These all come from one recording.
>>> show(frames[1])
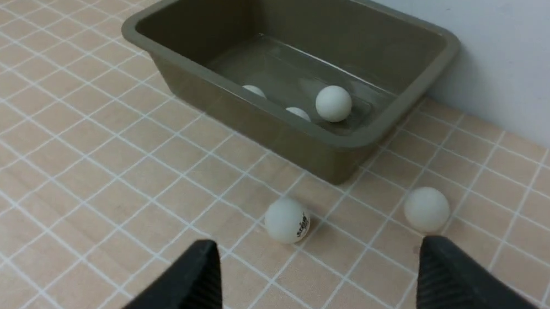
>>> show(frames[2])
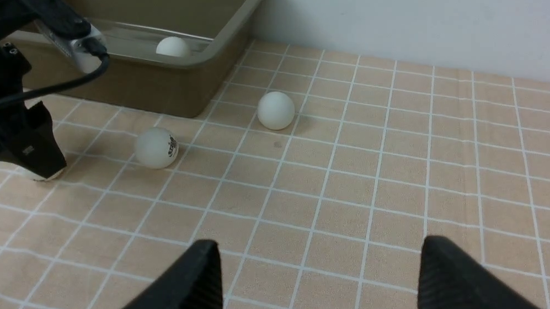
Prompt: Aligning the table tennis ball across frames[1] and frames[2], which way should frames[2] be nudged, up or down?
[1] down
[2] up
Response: [1]

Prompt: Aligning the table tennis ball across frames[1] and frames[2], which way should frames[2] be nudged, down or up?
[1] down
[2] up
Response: [1]

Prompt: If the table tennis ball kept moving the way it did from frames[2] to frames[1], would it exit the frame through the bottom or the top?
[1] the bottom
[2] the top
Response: [1]

